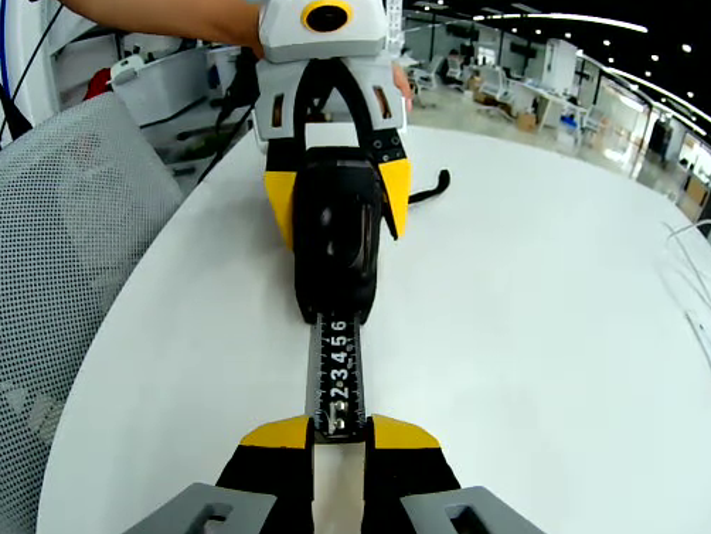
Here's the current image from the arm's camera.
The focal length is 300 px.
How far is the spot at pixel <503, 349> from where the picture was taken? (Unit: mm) 163
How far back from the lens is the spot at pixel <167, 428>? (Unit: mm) 116
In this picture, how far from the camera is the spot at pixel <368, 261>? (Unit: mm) 154
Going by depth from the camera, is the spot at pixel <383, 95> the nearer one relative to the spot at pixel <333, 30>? no
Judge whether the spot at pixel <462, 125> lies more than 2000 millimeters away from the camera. yes
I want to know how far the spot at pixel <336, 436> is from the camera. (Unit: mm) 114
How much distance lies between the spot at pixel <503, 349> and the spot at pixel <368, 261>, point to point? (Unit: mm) 100
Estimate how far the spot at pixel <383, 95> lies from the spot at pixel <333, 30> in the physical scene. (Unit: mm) 54
